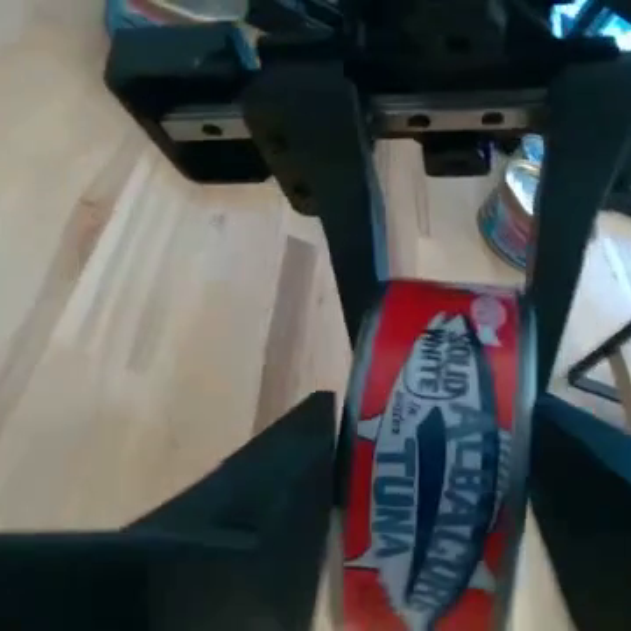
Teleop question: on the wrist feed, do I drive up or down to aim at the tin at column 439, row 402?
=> up
